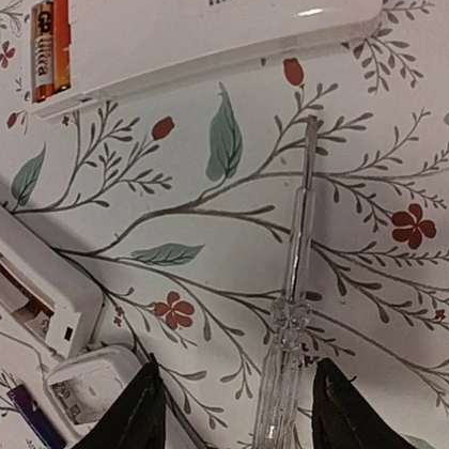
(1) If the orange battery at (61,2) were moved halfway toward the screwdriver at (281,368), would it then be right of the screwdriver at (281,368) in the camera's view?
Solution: No.
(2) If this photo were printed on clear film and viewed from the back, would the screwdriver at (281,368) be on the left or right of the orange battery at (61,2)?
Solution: Left.
